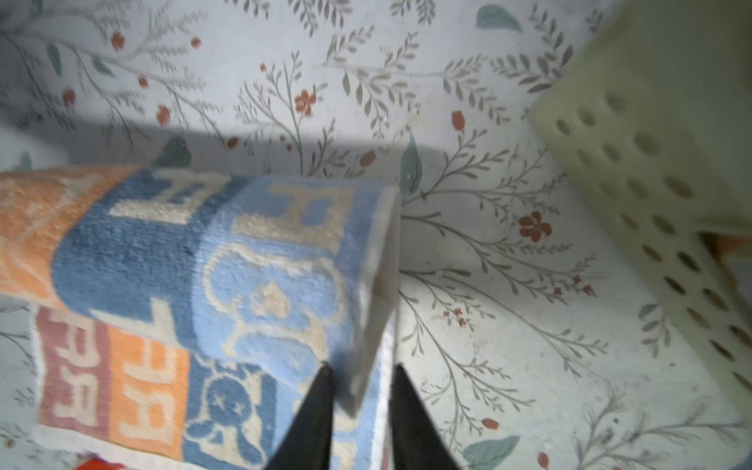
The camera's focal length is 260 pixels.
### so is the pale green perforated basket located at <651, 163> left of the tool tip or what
no

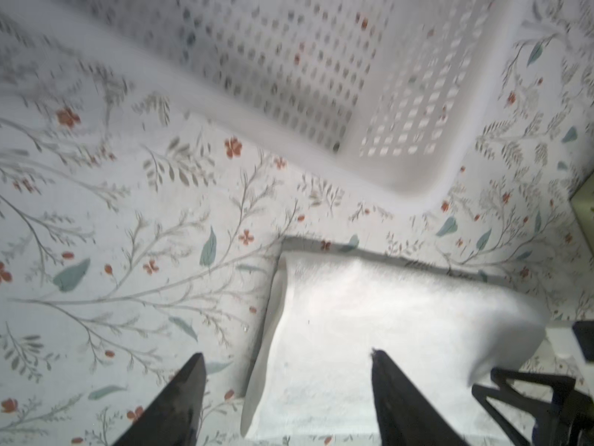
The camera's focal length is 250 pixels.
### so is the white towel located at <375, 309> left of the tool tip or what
no

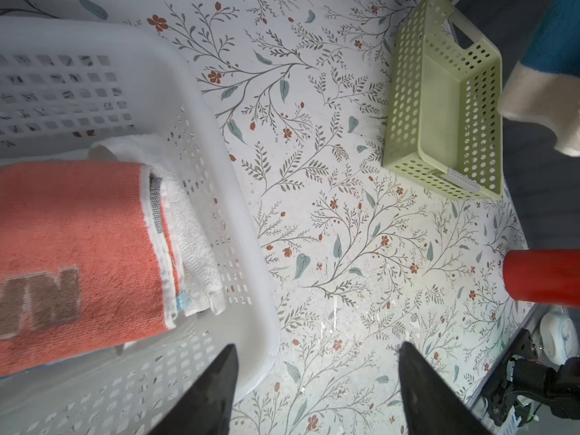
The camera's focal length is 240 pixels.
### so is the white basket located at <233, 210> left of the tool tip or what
yes

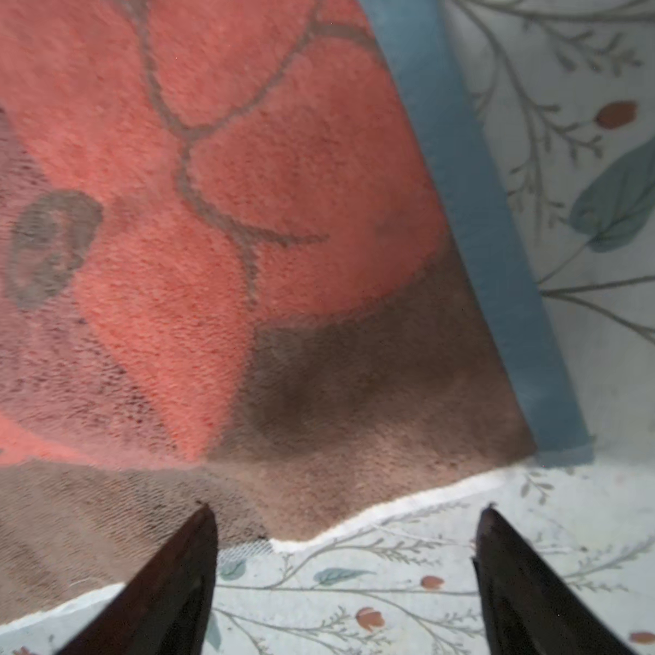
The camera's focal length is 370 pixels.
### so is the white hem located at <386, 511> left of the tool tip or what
no

